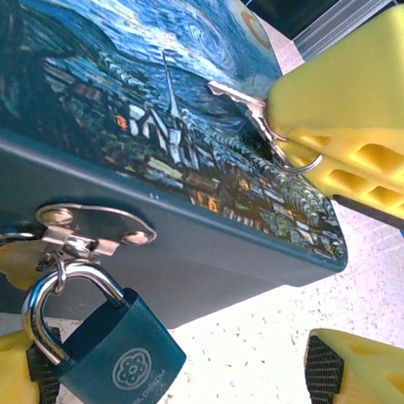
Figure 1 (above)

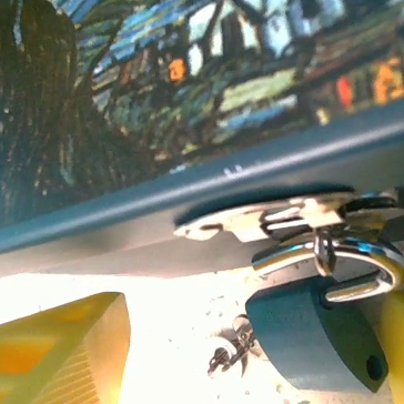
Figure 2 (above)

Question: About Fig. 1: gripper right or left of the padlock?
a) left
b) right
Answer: b)

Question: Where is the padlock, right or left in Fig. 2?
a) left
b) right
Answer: b)

